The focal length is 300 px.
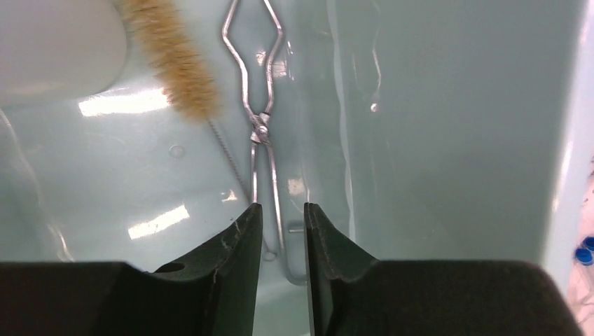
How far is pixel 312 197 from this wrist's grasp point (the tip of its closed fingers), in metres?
0.066

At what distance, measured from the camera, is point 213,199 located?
194 millimetres

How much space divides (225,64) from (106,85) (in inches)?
2.50

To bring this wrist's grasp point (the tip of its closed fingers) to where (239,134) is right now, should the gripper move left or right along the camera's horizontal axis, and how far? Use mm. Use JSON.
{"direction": "left", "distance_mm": 30}

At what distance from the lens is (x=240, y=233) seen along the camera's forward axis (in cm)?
10.1

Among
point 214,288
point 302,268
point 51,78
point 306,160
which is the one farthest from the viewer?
point 302,268

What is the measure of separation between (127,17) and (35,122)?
0.239ft

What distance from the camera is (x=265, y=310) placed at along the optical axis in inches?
9.25

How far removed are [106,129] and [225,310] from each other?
14.3 cm

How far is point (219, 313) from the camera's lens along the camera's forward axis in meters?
0.063

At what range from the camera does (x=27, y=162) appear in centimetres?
16.0

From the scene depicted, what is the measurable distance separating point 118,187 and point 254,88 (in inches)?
3.91

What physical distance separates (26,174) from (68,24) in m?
0.082

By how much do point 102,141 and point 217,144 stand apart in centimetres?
6.2

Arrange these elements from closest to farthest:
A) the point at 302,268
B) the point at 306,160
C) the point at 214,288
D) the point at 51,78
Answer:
1. the point at 214,288
2. the point at 51,78
3. the point at 306,160
4. the point at 302,268

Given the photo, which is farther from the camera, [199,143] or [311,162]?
[311,162]

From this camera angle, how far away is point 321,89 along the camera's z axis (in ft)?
0.643

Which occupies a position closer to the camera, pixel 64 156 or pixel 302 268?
pixel 64 156

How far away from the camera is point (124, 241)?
0.187 m

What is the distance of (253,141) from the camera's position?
18.9 cm

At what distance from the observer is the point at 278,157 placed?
0.648 feet

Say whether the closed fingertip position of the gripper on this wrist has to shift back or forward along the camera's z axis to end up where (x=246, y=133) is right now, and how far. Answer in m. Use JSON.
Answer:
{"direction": "forward", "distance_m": 0.038}

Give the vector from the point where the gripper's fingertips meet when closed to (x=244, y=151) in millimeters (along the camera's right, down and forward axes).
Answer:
(-28, -31, 41)

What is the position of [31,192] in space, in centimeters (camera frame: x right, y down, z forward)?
(-14.6, 1.1, 16.3)

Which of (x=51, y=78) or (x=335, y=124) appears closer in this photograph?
(x=51, y=78)

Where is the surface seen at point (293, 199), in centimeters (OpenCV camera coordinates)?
(-0.5, 1.9, 21.0)

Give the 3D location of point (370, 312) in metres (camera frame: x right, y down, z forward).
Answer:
(0.009, 0.018, 0.039)
